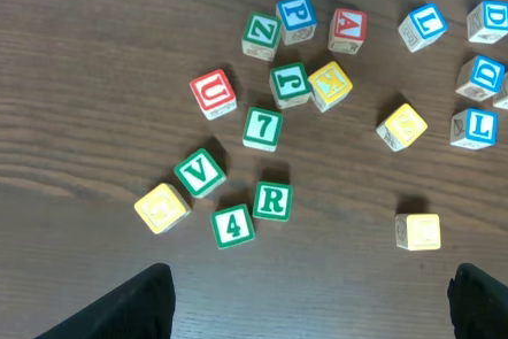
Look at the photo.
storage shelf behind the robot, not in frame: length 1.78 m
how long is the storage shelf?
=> 1.78 m
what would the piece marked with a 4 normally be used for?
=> It's normally used as a toy for learning letters and numbers or for stacking.
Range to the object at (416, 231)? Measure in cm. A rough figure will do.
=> approx. 32 centimetres
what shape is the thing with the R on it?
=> It's a cube.
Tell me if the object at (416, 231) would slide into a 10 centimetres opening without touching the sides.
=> yes
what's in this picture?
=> Small colored letter and number blocks are scattered on a dark wood-grain surface, with two black gripper tips at the bottom corners.
